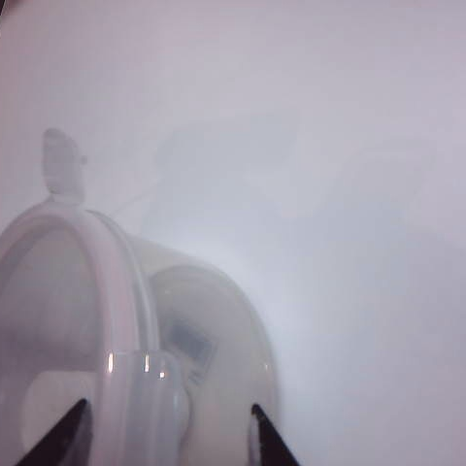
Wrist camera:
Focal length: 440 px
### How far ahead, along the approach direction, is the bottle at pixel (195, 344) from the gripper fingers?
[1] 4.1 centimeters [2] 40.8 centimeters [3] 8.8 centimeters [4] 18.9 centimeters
3

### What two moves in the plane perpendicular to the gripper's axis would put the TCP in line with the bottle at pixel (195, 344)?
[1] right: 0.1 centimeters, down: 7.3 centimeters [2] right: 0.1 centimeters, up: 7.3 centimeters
1

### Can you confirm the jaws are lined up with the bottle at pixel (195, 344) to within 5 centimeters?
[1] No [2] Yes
1

